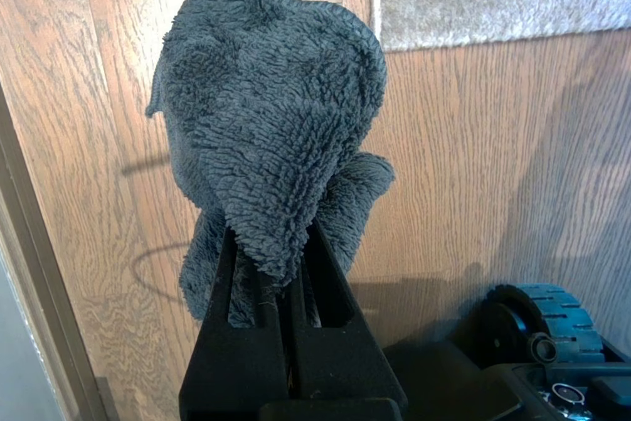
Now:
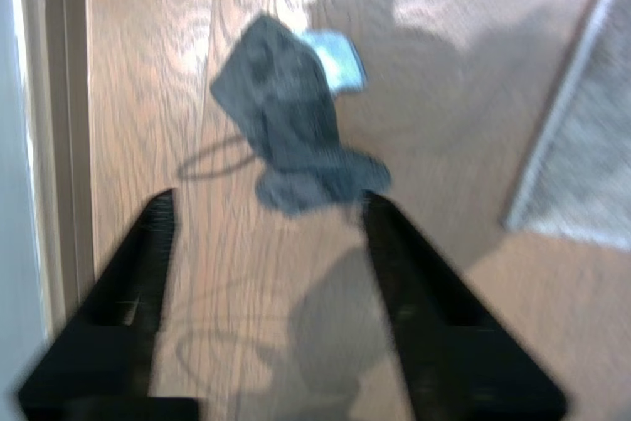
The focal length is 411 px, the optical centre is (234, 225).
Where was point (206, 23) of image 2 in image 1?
out of view
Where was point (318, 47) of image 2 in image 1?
out of view
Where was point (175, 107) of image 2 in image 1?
[68, 26]
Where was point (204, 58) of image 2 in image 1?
out of view
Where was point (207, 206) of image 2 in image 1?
[124, 114]
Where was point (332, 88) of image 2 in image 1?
out of view
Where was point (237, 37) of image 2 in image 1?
out of view
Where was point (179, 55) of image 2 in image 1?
out of view
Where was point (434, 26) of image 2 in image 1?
out of view
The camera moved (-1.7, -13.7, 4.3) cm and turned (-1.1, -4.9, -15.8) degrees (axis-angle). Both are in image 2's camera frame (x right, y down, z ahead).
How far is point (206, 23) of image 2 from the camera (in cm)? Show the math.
Match in image 1: out of view, so can't triangulate
Depth by eye ≈ 34.8 cm
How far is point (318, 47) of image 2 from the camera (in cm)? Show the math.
Match in image 1: out of view, so can't triangulate
Depth by eye ≈ 32.3 cm
